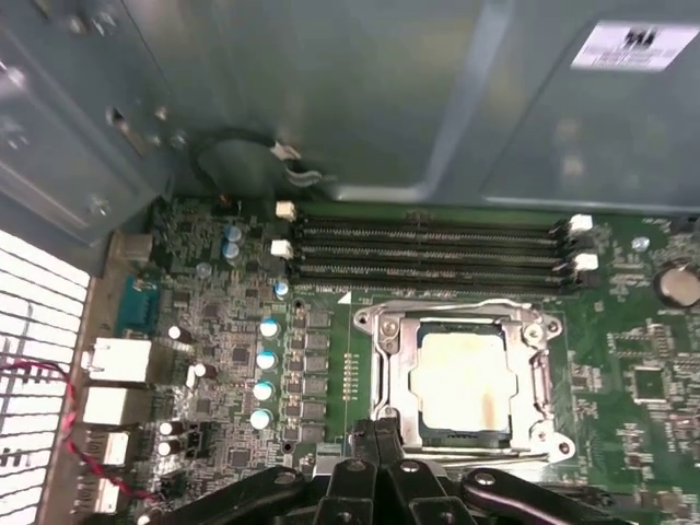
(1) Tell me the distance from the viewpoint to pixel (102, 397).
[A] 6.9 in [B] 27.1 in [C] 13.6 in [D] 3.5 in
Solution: A
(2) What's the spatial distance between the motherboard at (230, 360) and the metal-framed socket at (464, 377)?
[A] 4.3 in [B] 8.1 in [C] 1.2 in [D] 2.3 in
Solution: A
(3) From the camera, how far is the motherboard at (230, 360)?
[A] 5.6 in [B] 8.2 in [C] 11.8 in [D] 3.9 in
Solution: B
